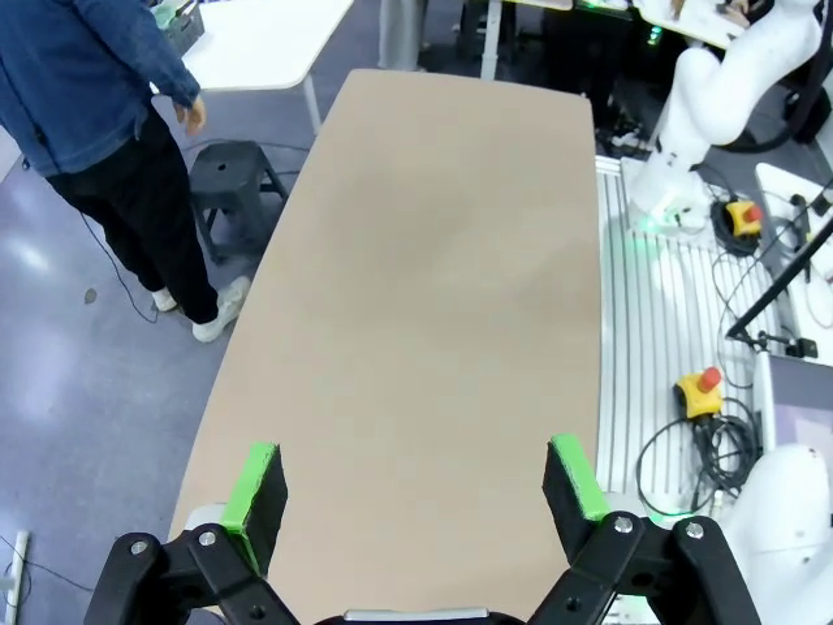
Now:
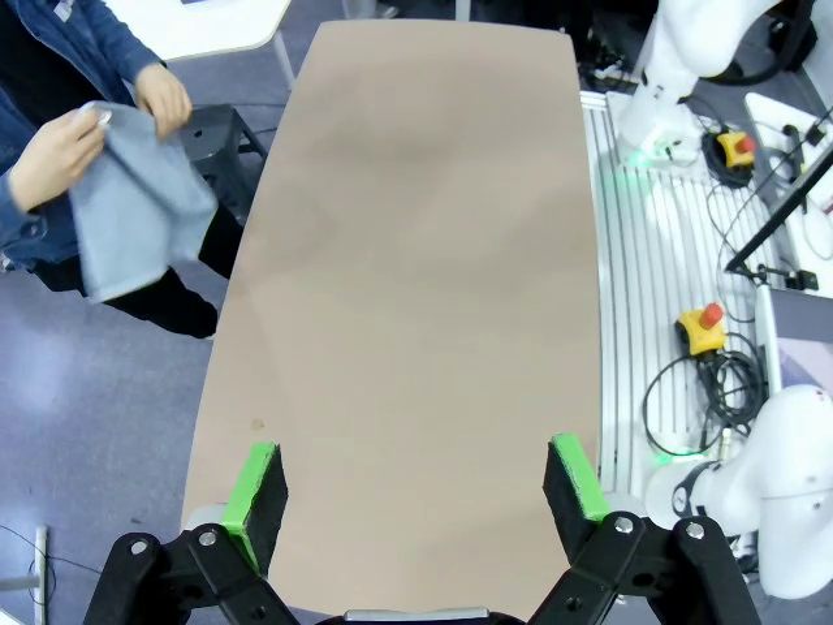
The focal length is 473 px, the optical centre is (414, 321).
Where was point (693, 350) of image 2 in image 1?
[689, 413]
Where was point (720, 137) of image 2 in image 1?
[729, 205]
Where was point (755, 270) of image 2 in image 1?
[756, 336]
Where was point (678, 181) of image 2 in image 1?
[685, 248]
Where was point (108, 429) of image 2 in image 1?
[102, 445]
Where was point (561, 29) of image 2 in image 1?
[582, 94]
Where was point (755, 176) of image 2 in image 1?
[761, 245]
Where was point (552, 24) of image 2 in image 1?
[574, 88]
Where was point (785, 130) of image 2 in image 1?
[793, 200]
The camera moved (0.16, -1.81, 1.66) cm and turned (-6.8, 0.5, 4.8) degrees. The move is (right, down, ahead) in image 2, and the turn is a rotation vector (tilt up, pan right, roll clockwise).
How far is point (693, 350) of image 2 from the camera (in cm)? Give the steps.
In image 1: (689, 413)
Lens distortion: too large to triangulate
Depth by eye: about 76.7 cm
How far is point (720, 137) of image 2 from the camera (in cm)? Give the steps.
In image 1: (729, 205)
Lens distortion: too large to triangulate
Depth by eye: about 92.4 cm
